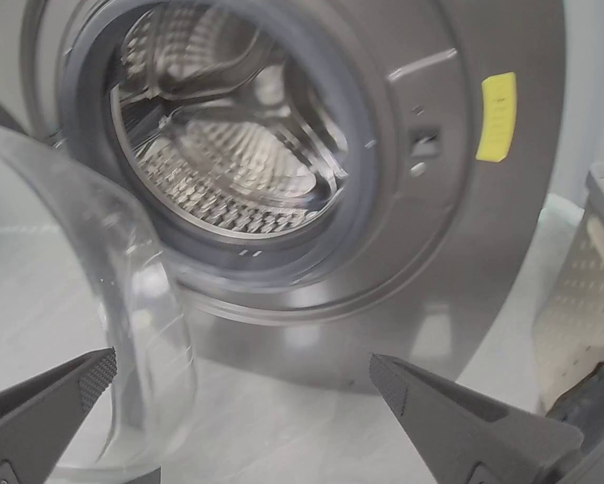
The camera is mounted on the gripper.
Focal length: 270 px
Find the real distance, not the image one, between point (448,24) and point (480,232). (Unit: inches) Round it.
That's roughly 6 in.
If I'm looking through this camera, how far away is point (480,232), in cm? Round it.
Maybe 21 cm.
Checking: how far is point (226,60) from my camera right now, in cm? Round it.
It's 40 cm away.
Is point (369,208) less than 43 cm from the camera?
Yes
